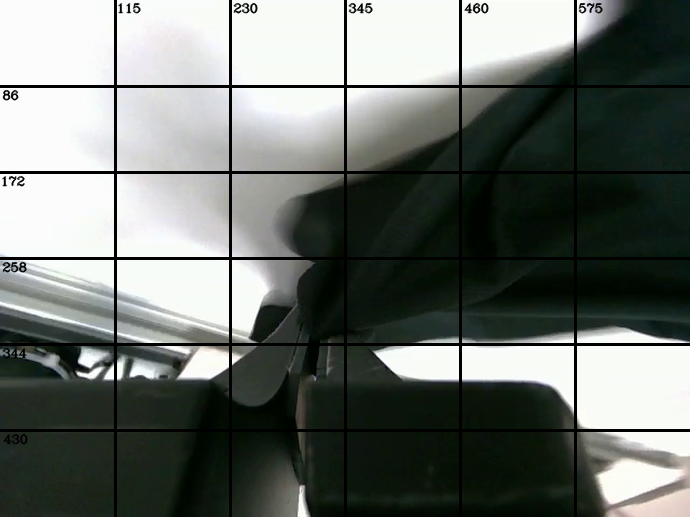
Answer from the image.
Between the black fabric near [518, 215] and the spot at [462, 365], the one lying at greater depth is the spot at [462, 365].
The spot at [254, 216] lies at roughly 238 millimeters from the camera.
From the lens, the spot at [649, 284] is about 254 millimeters away.
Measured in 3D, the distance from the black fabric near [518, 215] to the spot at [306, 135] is 117 millimeters.
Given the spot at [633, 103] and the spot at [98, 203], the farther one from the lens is the spot at [98, 203].
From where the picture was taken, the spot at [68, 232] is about 232 millimeters away.
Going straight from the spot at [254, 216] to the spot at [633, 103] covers 191 millimeters.
